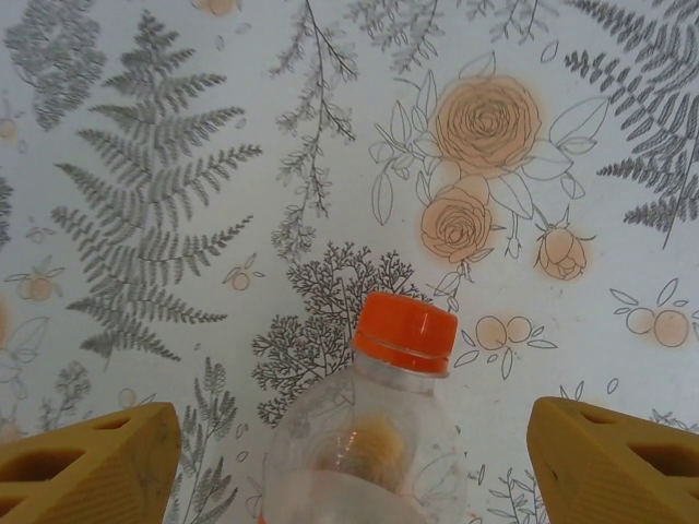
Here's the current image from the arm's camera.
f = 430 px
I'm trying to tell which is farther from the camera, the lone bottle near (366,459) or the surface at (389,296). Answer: lone bottle near (366,459)
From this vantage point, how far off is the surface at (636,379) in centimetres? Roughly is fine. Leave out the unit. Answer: 15
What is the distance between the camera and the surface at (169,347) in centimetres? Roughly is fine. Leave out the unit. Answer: 18
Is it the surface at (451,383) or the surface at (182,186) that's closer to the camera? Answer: surface at (451,383)
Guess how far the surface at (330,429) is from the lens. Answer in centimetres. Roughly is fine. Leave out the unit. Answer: 16
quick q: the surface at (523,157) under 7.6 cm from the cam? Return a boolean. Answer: false
